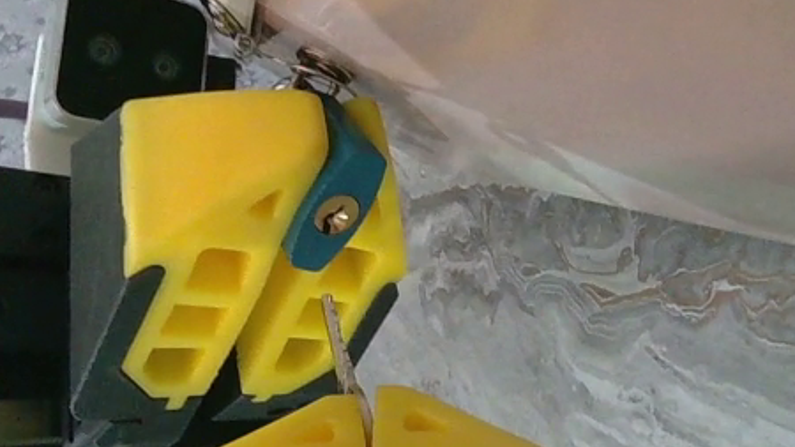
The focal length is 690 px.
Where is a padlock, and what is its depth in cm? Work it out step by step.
Pixel: (333, 186)
Endpoints: (318, 270), (354, 122)
Apparent size = √((354 - 318)² + (270 - 122)²) = 152 px
True size ≈ 2.8 cm
Depth = focal length × true size / apparent size = 690 × 2.8 / 152 = 12.7 cm
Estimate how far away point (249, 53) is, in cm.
14.3
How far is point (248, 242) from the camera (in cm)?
11.7
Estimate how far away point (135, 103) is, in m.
0.125
